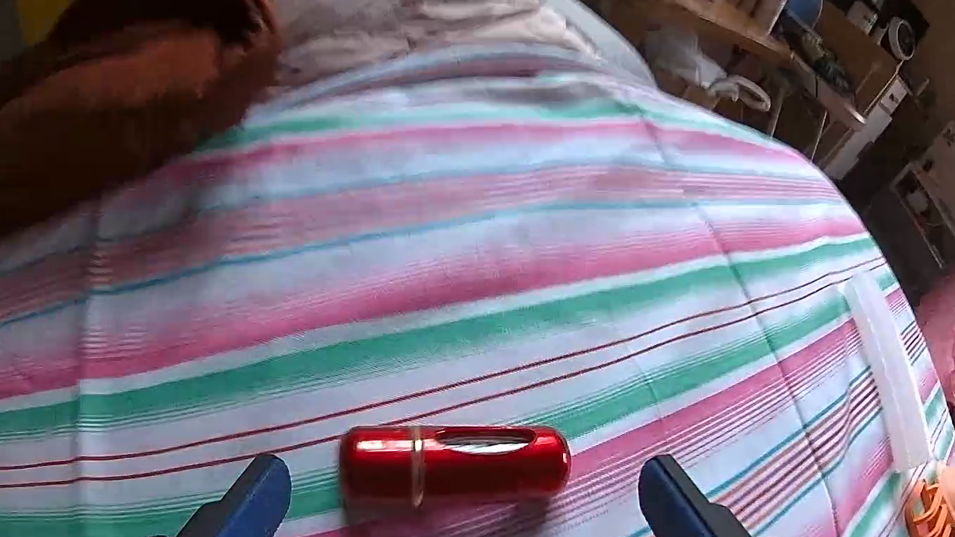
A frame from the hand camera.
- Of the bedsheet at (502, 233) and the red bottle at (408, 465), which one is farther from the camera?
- That's the bedsheet.
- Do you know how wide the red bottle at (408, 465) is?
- roughly 2.2 centimeters
